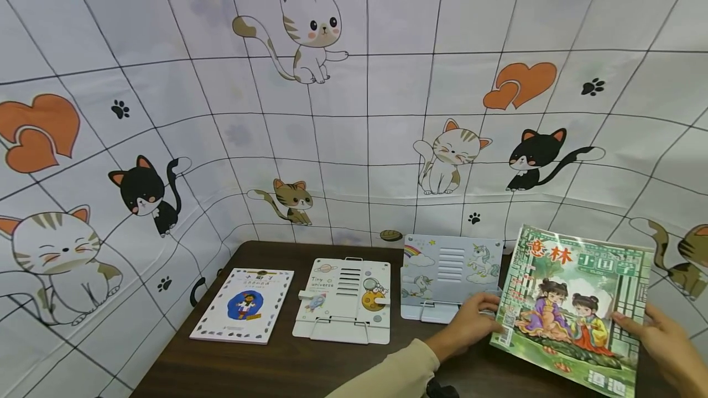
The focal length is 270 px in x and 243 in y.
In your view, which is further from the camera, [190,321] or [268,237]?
[268,237]

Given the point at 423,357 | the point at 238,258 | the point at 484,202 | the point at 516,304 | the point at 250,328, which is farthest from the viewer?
the point at 238,258

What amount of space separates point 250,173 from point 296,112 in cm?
23.8

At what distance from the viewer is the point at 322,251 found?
791 mm

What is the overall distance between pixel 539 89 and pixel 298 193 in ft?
1.93

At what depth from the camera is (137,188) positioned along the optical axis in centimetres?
49.4

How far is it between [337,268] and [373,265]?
99 millimetres

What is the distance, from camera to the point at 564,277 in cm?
52.4

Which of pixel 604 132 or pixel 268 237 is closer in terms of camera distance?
pixel 604 132

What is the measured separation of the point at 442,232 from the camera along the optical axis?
2.285 ft

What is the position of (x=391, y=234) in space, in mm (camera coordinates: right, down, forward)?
(94, 108, 733)

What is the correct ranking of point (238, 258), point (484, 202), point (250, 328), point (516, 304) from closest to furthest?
point (516, 304) → point (250, 328) → point (484, 202) → point (238, 258)

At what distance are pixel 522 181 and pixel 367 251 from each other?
45.0 centimetres

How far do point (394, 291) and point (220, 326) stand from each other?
399 millimetres

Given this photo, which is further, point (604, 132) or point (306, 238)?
point (306, 238)

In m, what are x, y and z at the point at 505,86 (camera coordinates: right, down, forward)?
(0.281, -0.238, 0.507)

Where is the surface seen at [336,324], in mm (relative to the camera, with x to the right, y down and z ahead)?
(-48, 308, 588)

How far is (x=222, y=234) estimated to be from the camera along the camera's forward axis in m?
0.74

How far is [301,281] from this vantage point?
684 millimetres

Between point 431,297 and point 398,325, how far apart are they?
103mm

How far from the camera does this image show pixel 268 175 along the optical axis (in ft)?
2.30

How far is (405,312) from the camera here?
603mm

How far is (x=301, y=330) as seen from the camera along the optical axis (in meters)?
0.58
